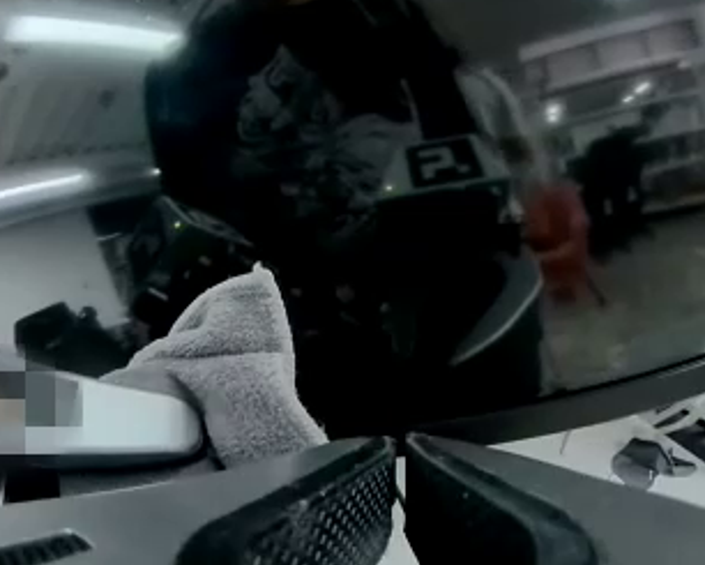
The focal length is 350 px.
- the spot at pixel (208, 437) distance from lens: 14 centimetres
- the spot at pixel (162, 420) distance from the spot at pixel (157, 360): 3 centimetres
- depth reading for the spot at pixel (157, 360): 15 centimetres
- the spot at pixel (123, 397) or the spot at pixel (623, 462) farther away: the spot at pixel (623, 462)
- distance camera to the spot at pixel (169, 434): 14 centimetres
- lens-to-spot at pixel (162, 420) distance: 14 centimetres
